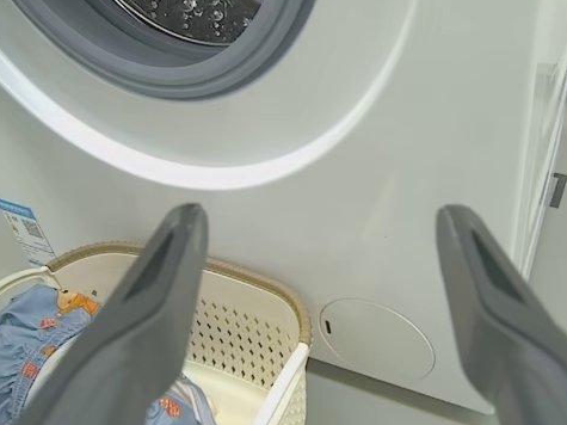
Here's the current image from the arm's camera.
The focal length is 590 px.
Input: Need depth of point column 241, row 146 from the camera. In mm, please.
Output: 474 mm from the camera.
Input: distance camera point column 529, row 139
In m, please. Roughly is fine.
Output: Around 0.36 m.
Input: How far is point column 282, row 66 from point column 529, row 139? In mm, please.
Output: My estimate is 173 mm.
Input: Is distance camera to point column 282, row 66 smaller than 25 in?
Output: Yes
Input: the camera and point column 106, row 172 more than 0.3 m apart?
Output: Yes
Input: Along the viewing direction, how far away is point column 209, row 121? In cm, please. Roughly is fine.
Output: 48 cm from the camera.
